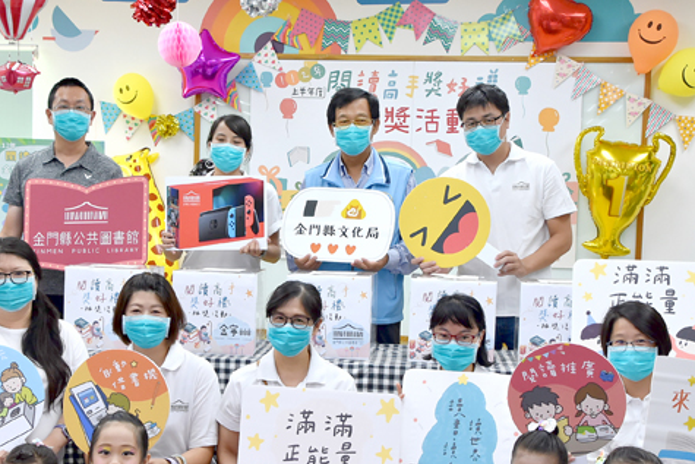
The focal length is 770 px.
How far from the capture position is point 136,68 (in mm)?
5726

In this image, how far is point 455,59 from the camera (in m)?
5.49

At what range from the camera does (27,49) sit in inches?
226

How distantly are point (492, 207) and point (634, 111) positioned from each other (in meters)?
2.61

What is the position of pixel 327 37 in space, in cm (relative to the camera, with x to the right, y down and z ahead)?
(-15, -139, 558)

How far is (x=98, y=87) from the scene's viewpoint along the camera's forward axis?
5.75 m

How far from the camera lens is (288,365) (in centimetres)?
256

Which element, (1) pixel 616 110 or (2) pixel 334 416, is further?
(1) pixel 616 110

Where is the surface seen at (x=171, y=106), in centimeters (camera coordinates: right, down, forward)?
(-131, -93, 573)

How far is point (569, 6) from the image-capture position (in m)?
5.27

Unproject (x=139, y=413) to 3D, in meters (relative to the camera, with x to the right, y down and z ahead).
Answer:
(-0.64, 0.56, 2.31)

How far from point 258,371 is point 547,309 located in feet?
3.55

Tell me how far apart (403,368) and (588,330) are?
656mm

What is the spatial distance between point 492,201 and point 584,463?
113 cm

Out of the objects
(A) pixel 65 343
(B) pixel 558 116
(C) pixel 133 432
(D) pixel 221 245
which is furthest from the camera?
(B) pixel 558 116

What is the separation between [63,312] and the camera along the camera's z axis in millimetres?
3110

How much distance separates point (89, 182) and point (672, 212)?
4.00 metres

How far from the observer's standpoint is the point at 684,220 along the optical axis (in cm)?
543

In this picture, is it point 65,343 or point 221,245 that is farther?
point 221,245

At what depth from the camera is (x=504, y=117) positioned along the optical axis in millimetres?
3093

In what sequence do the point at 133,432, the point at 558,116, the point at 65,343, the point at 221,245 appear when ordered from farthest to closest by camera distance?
the point at 558,116 → the point at 221,245 → the point at 65,343 → the point at 133,432

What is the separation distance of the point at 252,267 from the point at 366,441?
1.14m

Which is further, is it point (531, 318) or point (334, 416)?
point (531, 318)
